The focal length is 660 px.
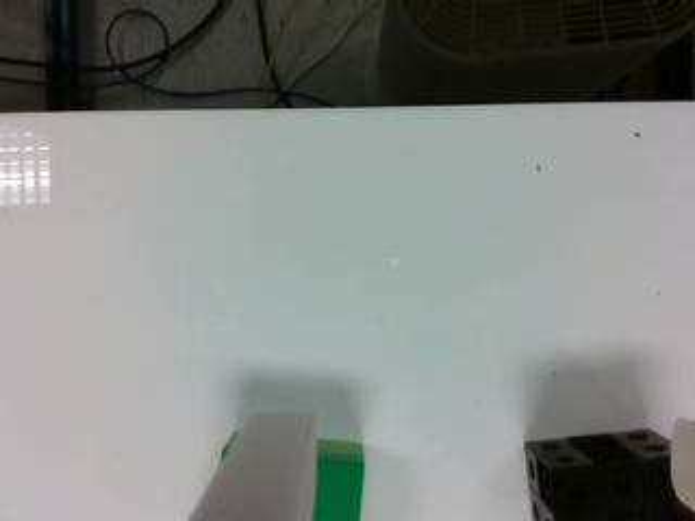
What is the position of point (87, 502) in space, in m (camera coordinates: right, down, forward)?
(-0.119, 0.111, 0.305)

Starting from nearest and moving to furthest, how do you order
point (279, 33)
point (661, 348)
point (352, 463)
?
point (352, 463) → point (661, 348) → point (279, 33)

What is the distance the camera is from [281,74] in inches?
48.08

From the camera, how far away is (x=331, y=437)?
304 millimetres

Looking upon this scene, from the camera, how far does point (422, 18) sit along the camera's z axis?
801 millimetres

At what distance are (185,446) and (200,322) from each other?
0.057 m

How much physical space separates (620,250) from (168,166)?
0.210 m

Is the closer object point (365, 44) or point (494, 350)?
point (494, 350)

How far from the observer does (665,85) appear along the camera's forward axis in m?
1.234

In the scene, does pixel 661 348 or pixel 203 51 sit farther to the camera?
pixel 203 51

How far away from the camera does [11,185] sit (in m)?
0.307

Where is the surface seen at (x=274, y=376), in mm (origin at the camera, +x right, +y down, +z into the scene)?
(-34, 54, 305)

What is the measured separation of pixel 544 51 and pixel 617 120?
54.2 centimetres

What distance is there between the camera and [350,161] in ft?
1.005

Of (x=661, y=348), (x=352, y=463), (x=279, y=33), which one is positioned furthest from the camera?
(x=279, y=33)

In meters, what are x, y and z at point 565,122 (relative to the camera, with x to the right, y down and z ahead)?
(0.099, -0.062, 0.306)

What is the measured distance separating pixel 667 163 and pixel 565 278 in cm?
7.0

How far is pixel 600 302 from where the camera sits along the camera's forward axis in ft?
0.996

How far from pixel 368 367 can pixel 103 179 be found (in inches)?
5.87

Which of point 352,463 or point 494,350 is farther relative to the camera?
point 494,350

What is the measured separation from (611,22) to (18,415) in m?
0.766

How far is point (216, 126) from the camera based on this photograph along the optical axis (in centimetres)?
30.7

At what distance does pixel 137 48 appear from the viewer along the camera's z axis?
4.012 ft
